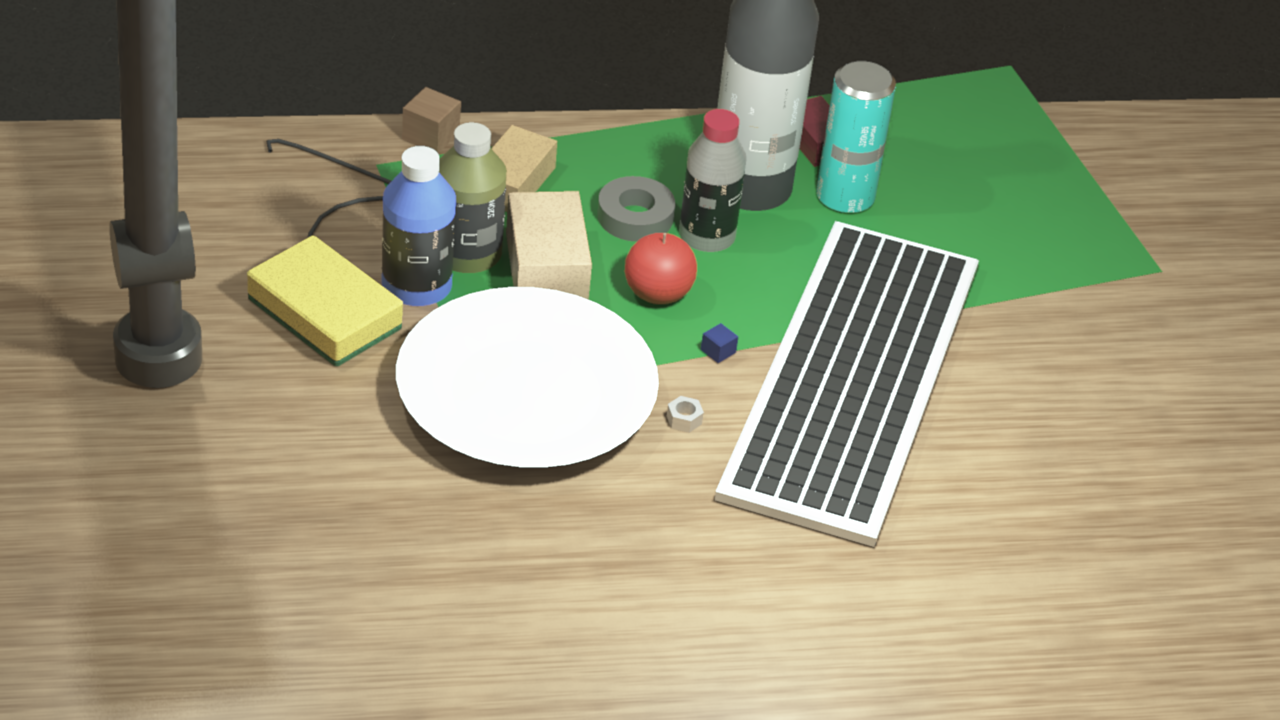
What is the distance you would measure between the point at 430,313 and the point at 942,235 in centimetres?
47.5

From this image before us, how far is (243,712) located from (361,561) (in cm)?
16.8

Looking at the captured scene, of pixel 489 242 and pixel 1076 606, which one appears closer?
pixel 1076 606

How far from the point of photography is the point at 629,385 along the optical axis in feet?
7.006

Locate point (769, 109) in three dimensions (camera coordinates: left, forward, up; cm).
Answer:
(-11.1, 225.8, 21.5)

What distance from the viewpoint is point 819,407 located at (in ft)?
6.987

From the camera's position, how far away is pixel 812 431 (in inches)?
83.01

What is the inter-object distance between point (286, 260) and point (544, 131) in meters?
0.317

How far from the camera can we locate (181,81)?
3.665 meters

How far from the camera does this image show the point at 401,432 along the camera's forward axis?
209.5 centimetres

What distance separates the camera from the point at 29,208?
7.407 feet

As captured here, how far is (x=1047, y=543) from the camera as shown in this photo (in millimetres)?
2062

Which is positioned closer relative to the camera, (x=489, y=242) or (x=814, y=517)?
(x=814, y=517)

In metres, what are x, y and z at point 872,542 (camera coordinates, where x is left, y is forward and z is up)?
(-0.180, 2.039, -0.141)

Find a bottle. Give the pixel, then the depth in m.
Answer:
(475, 198), 2.187 m

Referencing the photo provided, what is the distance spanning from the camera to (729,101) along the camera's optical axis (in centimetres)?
227.1

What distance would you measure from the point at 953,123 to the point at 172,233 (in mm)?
790
